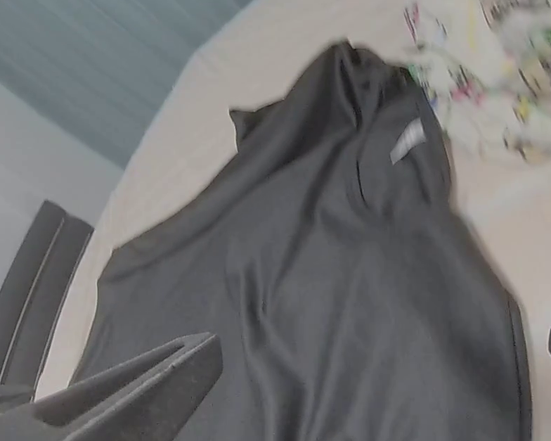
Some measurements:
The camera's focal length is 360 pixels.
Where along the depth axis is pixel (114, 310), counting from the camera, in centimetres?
52.5 centimetres.
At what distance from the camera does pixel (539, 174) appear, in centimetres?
16.4 centimetres.
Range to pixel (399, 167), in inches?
9.5 inches.
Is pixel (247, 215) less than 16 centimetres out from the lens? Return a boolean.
False
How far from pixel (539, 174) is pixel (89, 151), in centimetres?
282.7 centimetres.
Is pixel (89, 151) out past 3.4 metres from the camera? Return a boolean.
False
